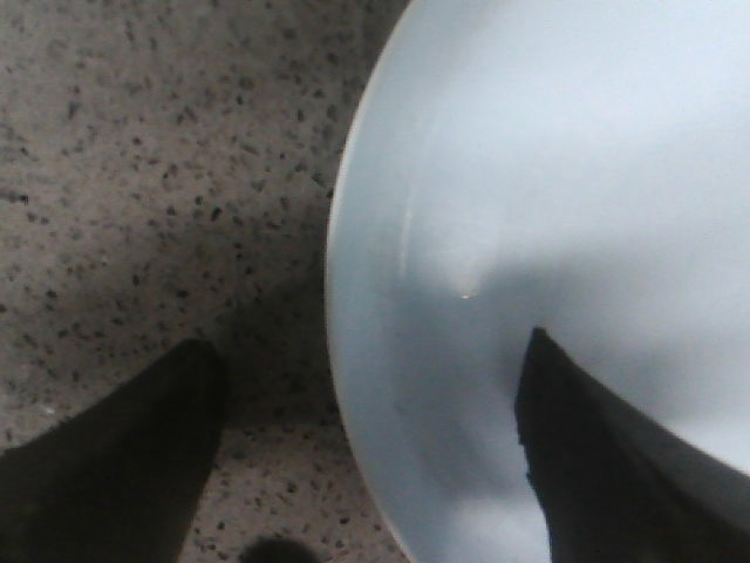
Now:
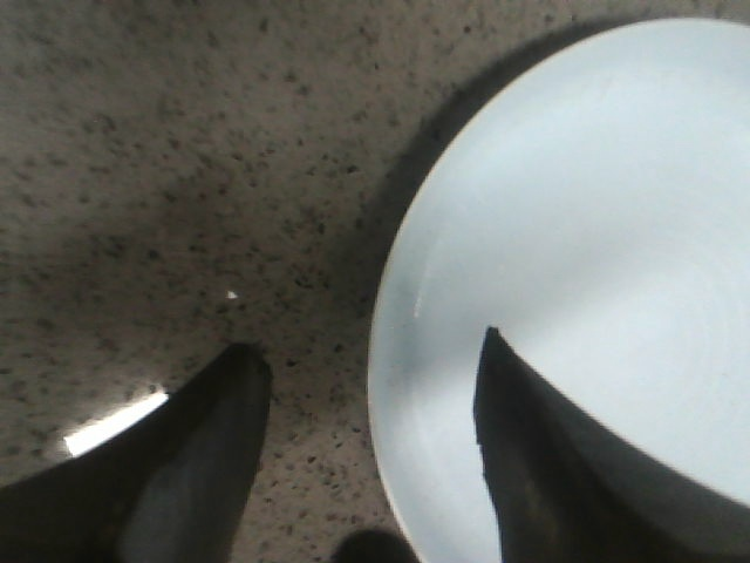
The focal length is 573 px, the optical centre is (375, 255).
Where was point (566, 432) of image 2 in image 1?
on the gripper
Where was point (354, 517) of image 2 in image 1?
out of view
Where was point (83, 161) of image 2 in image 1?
out of view
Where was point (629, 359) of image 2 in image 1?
out of view
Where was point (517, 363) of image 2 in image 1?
on the gripper
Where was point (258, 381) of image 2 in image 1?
on the gripper
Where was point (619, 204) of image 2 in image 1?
out of view
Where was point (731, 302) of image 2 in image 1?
out of view
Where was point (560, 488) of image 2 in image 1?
on the gripper
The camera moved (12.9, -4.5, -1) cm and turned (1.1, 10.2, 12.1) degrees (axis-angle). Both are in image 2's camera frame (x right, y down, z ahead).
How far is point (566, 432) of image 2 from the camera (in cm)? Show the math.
In image 1: it moves with the camera, so can't triangulate
Depth ≈ 8.4 cm
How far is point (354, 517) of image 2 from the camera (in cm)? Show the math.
In image 1: out of view, so can't triangulate
Depth ≈ 16.4 cm
